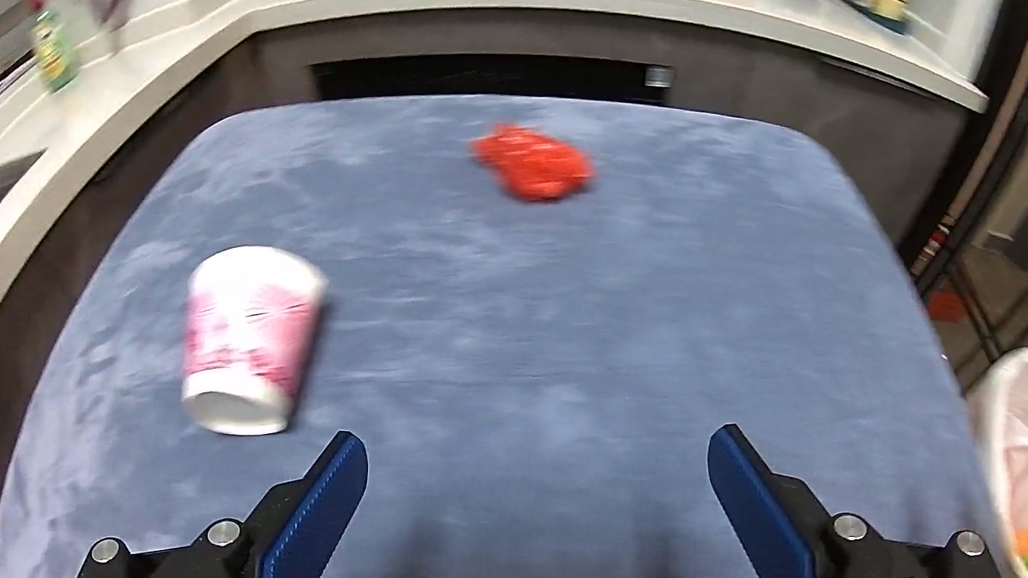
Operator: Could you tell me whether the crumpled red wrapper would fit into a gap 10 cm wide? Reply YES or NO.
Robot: YES
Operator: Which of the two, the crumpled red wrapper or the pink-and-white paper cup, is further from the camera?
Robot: the crumpled red wrapper
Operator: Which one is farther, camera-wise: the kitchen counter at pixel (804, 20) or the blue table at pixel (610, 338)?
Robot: the kitchen counter
